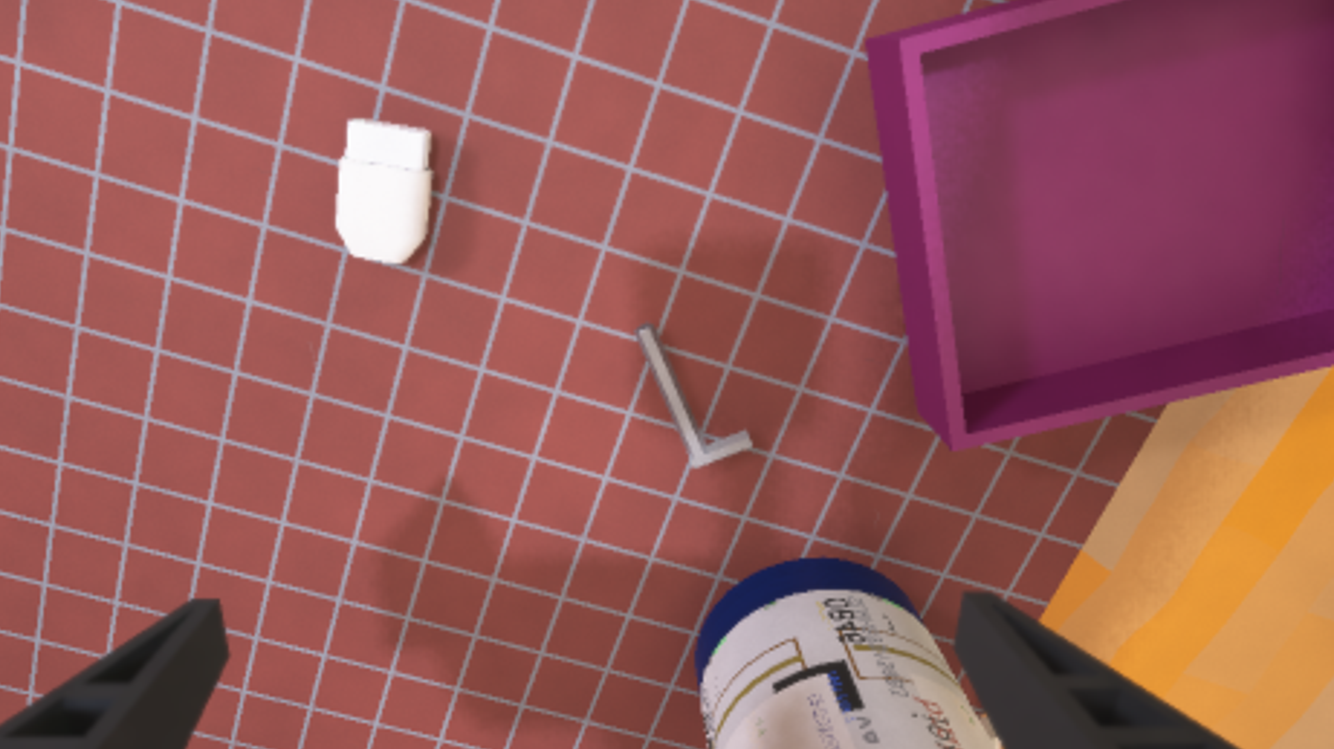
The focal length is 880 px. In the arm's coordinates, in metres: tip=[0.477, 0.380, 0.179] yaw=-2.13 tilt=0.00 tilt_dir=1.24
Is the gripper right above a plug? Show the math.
Plug: at (383, 189)
Spot straight below the gripper: (590, 350)
Gap right in the image ≈ -0.045 m
Gap up in the image ≈ 0.042 m
Image right, in the arm's axes = (cos(yaw), sin(yaw)) = (cos(-2.13), sin(-2.13)) = (-0.531, -0.848)
Image up, in the arm's axes = (-sin(yaw), cos(yaw)) = (0.848, -0.531)
Move = gap right · image right + gap up · image up = -0.045 · (-0.531, -0.848) + 0.042 · (0.848, -0.531) = (0.060, 0.016) m
Target = tip + move = (0.477, 0.380) + (0.060, 0.016) = (0.537, 0.396) m
Distance to move = √(0.060² + 0.016²) = 0.062 m
Lined up (within 0.02 m)? 0.062 ≥ 0.02, so no
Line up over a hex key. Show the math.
Hex key: at (681, 403)
Spot straight below the gripper: (590, 350)
Gap right in the image ≈ 0.023 m
Gap up in the image ≈ -0.013 m
Image right, in the arm's axes = (cos(yaw), sin(yaw)) = (cos(-2.13), sin(-2.13)) = (-0.531, -0.848)
Image up, in the arm's axes = (-sin(yaw), cos(yaw)) = (0.848, -0.531)
Move = gap right · image right + gap up · image up = 0.023 · (-0.531, -0.848) + (-0.013) · (0.848, -0.531) = (-0.023, -0.013) m
Target = tip + move = (0.477, 0.380) + (-0.023, -0.013) = (0.454, 0.367) m
Distance to move = √((-0.023)² + (-0.013)²) = 0.026 m
Already lined up (within 0.02 m)? 0.026 ≥ 0.02, so no
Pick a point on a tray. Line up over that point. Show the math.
Tray: at (1184, 172)
Spot straight below the gripper: (590, 350)
Gap right in the image ≈ 0.137 m
Gap up in the image ≈ 0.043 m
Image right, in the arm's axes = (cos(yaw), sin(yaw)) = (cos(-2.13), sin(-2.13)) = (-0.531, -0.848)
Image up, in the arm's axes = (-sin(yaw), cos(yaw)) = (0.848, -0.531)
Move = gap right · image right + gap up · image up = 0.137 · (-0.531, -0.848) + 0.043 · (0.848, -0.531) = (-0.036, -0.139) m
Target = tip + move = (0.477, 0.380) + (-0.036, -0.139) = (0.441, 0.241) m
Distance to move = √((-0.036)² + (-0.139)²) = 0.144 m
Already lined up (within 0.02 m)? 0.144 ≥ 0.02, so no
